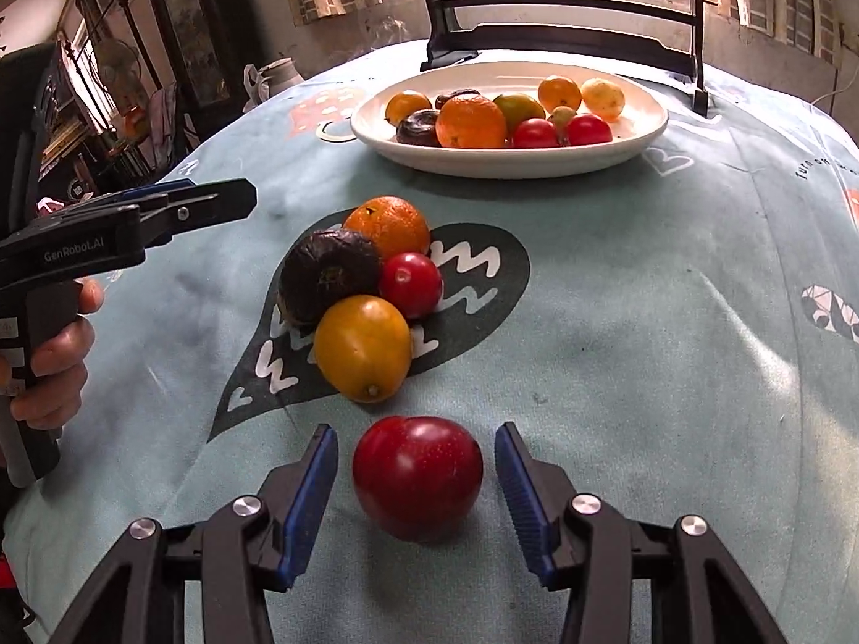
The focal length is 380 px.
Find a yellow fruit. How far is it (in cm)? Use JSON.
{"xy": [363, 344], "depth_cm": 12.9}
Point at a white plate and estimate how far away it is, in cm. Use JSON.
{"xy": [532, 73], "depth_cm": 31.3}
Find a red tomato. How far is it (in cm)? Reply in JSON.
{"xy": [415, 469], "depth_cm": 9.6}
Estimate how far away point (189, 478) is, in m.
0.141
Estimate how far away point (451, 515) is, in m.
0.096
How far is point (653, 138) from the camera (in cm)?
18.0
